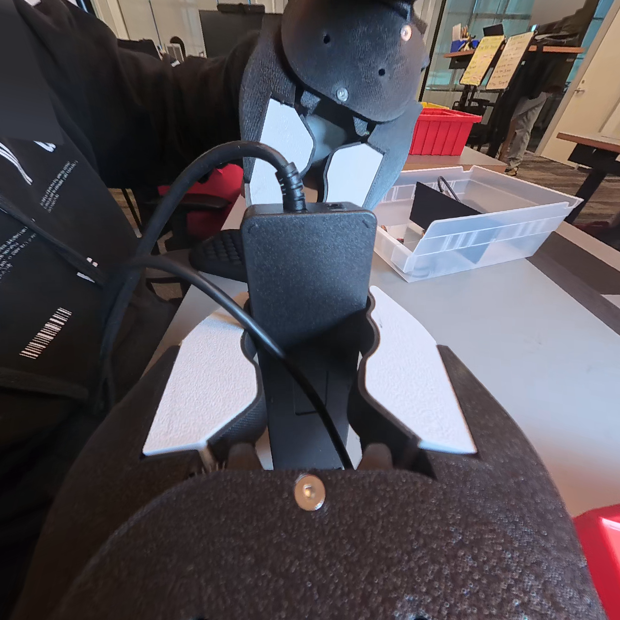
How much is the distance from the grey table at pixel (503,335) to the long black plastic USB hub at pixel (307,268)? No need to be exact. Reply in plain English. Best guess: 33 cm.
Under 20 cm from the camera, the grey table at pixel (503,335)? no
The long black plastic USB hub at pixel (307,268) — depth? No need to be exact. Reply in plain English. Approximately 9 cm.
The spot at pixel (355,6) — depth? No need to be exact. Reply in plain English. Looks like 12 cm.
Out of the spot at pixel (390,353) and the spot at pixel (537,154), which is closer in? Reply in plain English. The spot at pixel (390,353) is in front.
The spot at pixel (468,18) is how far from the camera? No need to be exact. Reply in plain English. 435 cm from the camera.
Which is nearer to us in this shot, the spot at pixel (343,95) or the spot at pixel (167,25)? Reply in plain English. The closer one is the spot at pixel (343,95).
